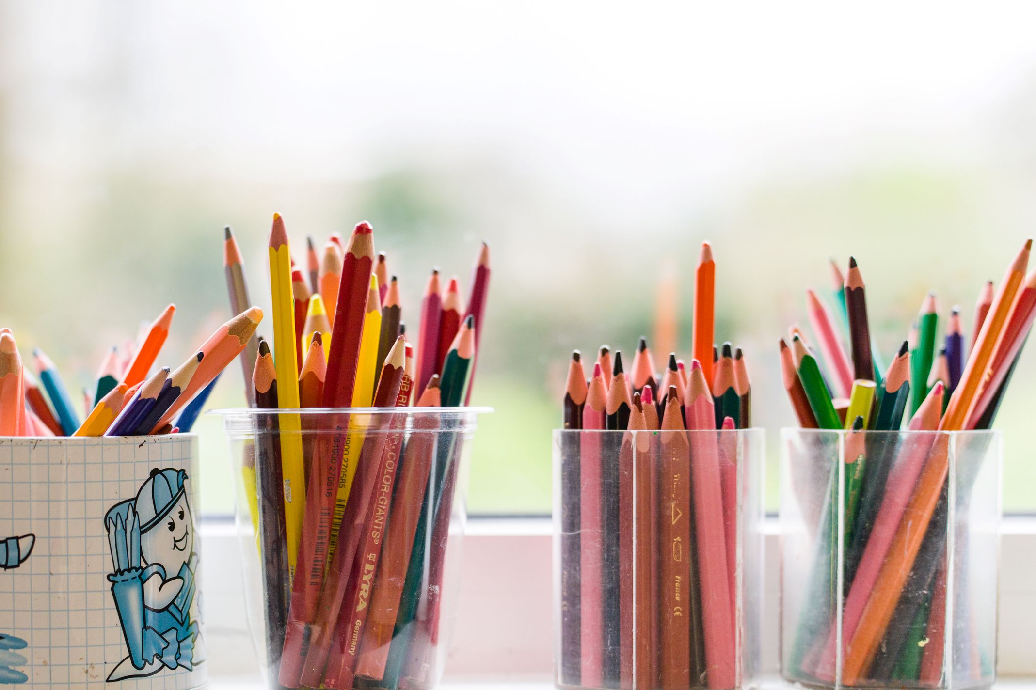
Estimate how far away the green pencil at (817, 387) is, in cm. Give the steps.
Opposite edges: (795, 334), (831, 429)
Physical size parallel to the image plane: about 3.4 cm
Apparent size = sqrt((831 - 795)^2 + (429 - 334)^2) = 102 px
Focal length: about 2970 px
Distance = focal length * physical size / apparent size = 2970 * 3.4 / 102 = 99.0 cm
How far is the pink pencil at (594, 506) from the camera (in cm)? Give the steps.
Opposite edges: (594, 369), (590, 687)
Physical size parallel to the image plane: about 10.6 cm
Apparent size = sqrt((594 - 590)^2 + (687 - 369)^2) = 318 px
Distance = focal length * physical size / apparent size = 2970 * 10.6 / 318 = 99.0 cm
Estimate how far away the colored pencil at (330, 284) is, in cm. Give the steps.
Opposite edges: (337, 242), (328, 321)
Physical size parallel to the image plane: about 2.6 cm
Apparent size = sqrt((337 - 328)^2 + (321 - 242)^2) = 80 px
Distance = focal length * physical size / apparent size = 2970 * 2.6 / 80 = 96.5 cm
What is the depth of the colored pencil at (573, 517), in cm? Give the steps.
Opposite edges: (573, 352), (566, 685)
Physical size parallel to the image plane: about 11.1 cm
Apparent size = sqrt((573 - 566)^2 + (685 - 352)^2) = 333 px
Distance = focal length * physical size / apparent size = 2970 * 11.1 / 333 = 99.0 cm
